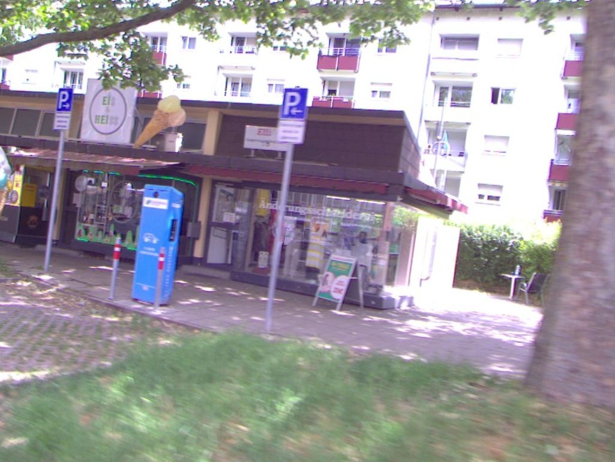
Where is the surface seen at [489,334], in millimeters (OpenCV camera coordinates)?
(3081, 1705, 10190)

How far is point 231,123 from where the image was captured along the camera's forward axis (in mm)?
14367

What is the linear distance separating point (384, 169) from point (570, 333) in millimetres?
8715

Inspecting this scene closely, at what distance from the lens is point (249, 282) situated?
13.1 metres

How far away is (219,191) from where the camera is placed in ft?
48.3

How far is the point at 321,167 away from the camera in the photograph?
1205 centimetres

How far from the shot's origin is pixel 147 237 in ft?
30.3

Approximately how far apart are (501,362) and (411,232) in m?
7.68

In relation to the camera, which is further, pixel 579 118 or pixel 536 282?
pixel 536 282

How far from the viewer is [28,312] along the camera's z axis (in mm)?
8015

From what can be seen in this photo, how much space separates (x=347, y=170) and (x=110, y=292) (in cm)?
508

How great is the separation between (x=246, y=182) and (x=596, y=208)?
938 cm

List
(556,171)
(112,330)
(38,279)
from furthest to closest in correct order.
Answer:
(556,171)
(38,279)
(112,330)

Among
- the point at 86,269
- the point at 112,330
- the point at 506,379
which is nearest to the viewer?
the point at 506,379

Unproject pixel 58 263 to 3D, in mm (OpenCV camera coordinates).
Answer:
(-5338, 670, 12438)

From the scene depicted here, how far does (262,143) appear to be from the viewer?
12778 mm

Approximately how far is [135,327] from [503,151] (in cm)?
3121

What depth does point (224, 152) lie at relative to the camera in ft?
46.6

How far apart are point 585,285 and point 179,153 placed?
35.9 ft

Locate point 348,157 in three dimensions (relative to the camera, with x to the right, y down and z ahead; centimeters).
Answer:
(91, -156, 1319)

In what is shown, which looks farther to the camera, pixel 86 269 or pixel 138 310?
pixel 86 269

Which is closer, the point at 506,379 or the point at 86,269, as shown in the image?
the point at 506,379

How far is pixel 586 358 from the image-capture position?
14.4 ft
